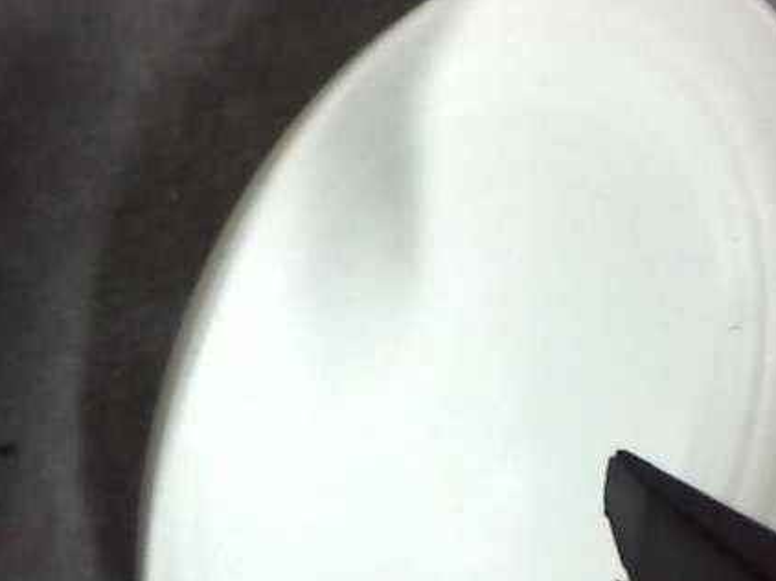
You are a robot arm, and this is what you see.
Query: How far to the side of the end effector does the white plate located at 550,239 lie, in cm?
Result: right: 5.6 centimetres
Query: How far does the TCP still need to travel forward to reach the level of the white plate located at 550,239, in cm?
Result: 7.6 centimetres
